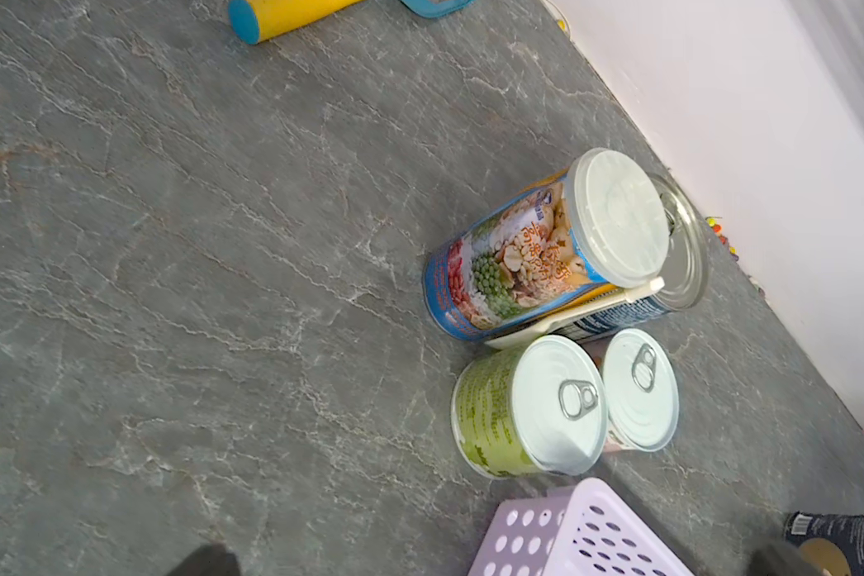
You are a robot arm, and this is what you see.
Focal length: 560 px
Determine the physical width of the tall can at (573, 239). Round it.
2 inches.

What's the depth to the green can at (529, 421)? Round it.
12 inches.

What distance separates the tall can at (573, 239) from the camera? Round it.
10 inches.

